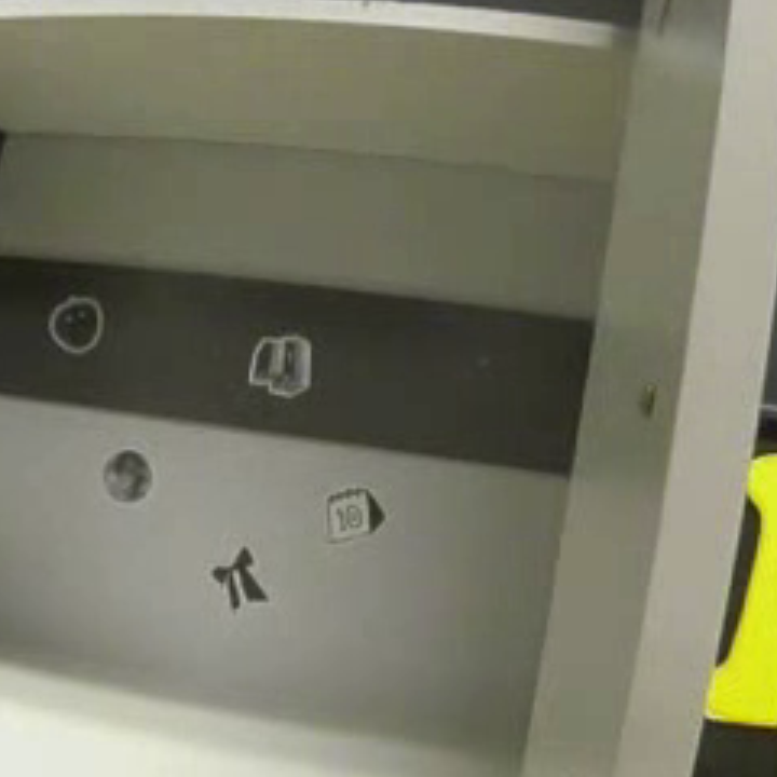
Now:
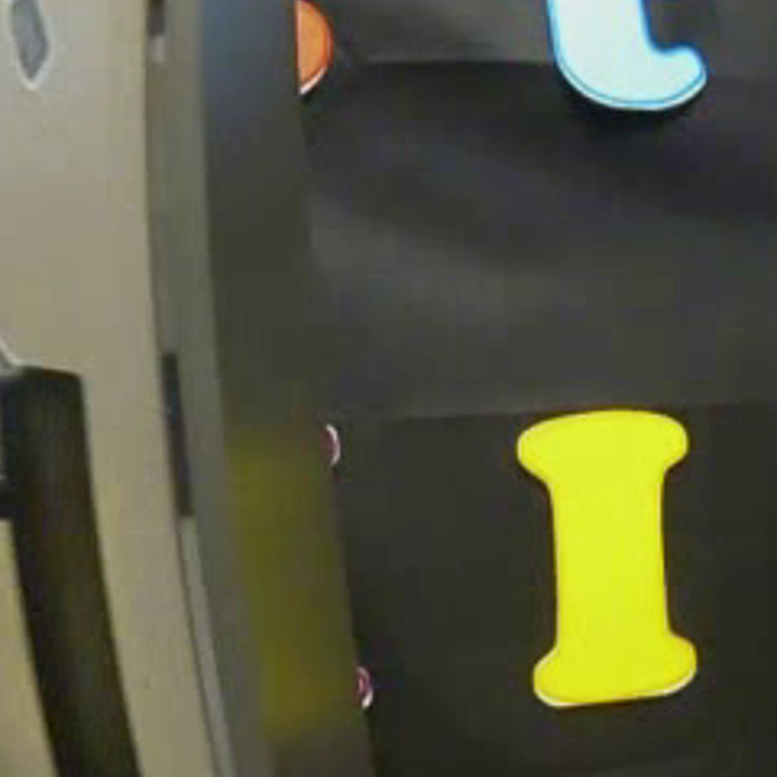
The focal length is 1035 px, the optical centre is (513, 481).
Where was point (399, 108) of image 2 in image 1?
hidden
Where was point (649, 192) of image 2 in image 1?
out of view
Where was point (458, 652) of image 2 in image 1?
hidden
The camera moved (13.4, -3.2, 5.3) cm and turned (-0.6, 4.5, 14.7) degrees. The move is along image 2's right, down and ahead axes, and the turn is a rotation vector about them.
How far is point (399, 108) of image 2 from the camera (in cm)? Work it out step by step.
Match in image 1: hidden, so can't triangulate
Depth ~ 96.7 cm
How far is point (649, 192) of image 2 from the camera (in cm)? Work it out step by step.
Match in image 1: out of view, so can't triangulate
Depth ~ 101.8 cm
